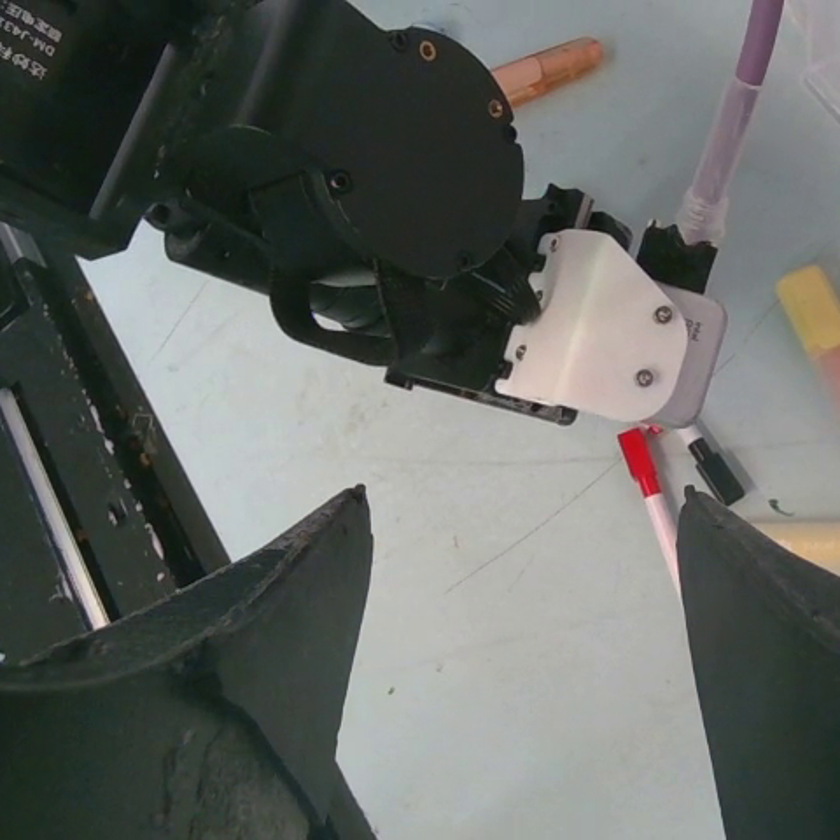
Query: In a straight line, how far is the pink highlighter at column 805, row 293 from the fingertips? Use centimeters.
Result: 26.0
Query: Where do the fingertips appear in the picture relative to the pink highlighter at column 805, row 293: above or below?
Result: below
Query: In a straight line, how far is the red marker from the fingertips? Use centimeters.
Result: 22.5
